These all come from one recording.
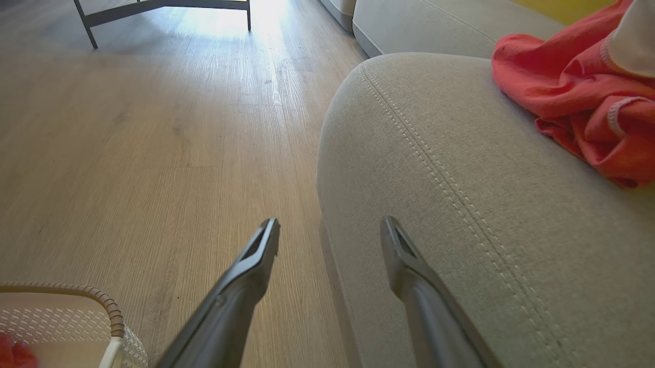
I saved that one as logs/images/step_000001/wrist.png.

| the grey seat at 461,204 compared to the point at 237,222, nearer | the grey seat at 461,204 |
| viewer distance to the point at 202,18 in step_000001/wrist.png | 1370 millimeters |
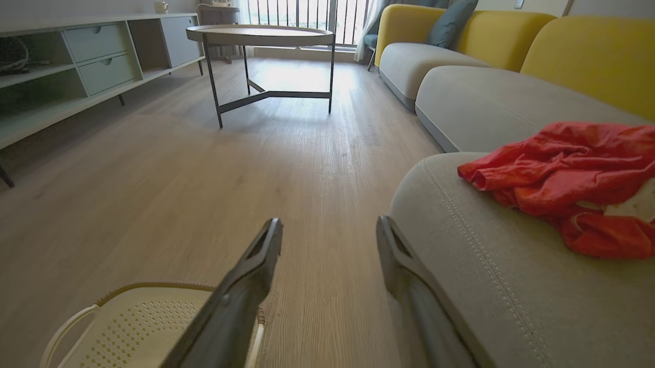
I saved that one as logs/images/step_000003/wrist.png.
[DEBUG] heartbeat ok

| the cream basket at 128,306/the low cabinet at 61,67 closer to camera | the cream basket |
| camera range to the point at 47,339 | 492 millimeters |
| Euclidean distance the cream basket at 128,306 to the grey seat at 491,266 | 550 millimeters |
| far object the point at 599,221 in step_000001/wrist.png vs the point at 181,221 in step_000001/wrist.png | the point at 181,221 in step_000001/wrist.png |
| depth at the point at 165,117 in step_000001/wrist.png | 730 millimeters |
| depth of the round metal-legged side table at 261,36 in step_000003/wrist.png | 1154 millimeters |
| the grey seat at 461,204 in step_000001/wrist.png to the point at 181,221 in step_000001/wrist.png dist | 508 millimeters |
